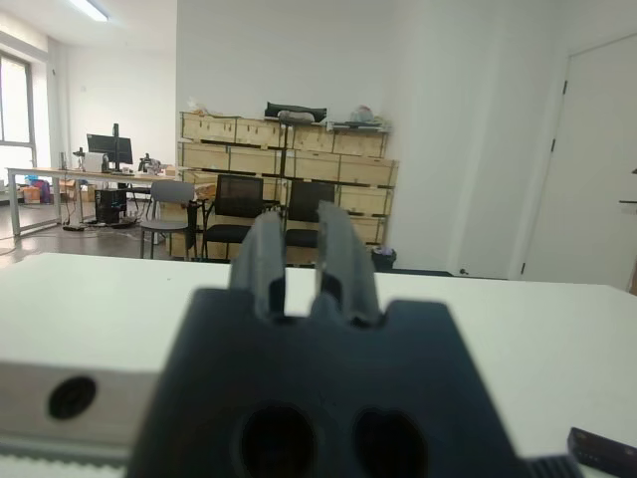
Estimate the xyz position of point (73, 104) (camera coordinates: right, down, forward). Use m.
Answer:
(-3.435, -2.058, 4.377)

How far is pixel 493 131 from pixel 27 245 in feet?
14.296

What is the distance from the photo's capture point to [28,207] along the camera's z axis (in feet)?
13.172

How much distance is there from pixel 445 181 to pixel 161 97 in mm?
4041

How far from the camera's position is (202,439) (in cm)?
4.2

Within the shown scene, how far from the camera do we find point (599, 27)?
5.835ft

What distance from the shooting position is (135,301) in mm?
454

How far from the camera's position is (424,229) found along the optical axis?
2.601 m

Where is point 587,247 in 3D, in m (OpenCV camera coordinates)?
(1.853, 0.045, 1.863)

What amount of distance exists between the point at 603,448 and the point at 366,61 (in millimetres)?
3159

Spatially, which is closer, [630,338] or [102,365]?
[102,365]

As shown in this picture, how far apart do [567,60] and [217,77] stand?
283.1 centimetres

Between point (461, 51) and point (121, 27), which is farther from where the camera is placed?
point (121, 27)

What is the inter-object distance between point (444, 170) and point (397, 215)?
523 mm

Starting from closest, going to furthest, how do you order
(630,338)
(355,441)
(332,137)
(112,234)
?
(355,441) < (630,338) < (332,137) < (112,234)

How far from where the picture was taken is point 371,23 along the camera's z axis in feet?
8.791

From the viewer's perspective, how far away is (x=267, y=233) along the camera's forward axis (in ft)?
0.314

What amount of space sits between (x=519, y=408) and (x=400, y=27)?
10.197 ft

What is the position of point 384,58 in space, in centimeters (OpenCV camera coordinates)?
(78.5, -171.0, 275.1)

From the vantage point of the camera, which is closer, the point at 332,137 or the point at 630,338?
the point at 630,338

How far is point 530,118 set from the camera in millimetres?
2258

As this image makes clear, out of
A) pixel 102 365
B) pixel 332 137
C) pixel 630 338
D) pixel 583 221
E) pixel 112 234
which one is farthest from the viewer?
pixel 112 234

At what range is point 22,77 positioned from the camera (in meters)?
4.012
